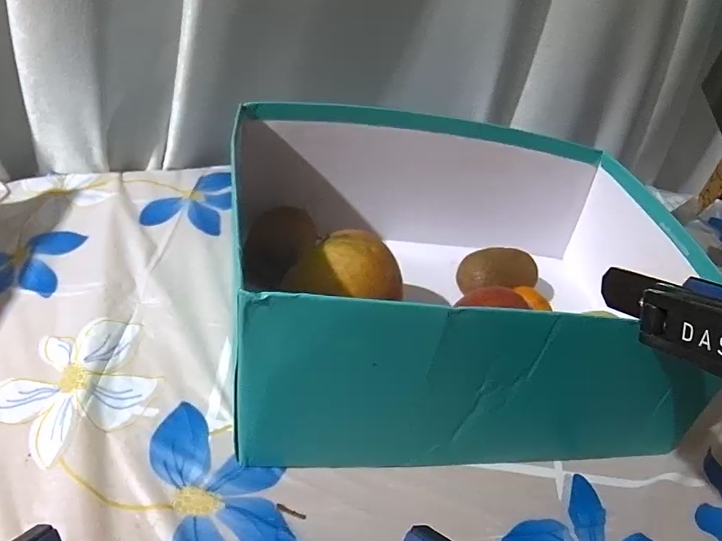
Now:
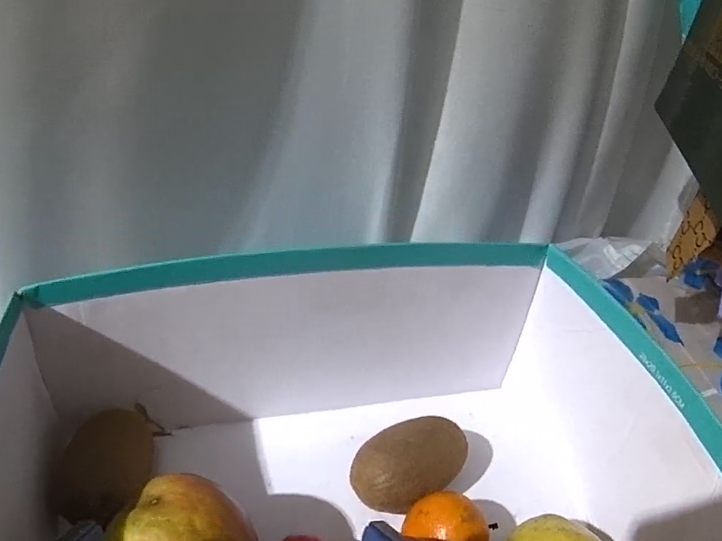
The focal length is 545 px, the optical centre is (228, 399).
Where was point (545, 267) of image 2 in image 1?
[600, 166]
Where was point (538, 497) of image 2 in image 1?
hidden
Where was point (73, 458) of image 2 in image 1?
[261, 229]
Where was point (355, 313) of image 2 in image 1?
[466, 170]
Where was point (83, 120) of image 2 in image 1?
[276, 12]
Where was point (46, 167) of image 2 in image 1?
[242, 41]
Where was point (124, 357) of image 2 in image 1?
[304, 169]
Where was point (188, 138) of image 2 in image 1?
[347, 42]
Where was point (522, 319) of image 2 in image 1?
[580, 205]
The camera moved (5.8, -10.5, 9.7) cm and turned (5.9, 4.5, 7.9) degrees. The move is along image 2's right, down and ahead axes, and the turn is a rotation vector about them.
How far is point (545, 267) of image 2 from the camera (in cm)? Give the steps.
Match in image 1: (600, 166)
Lens distortion: too large to triangulate
Depth ~ 25.9 cm
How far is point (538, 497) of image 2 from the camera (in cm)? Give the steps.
Match in image 1: hidden, so can't triangulate
Depth ~ 26.4 cm
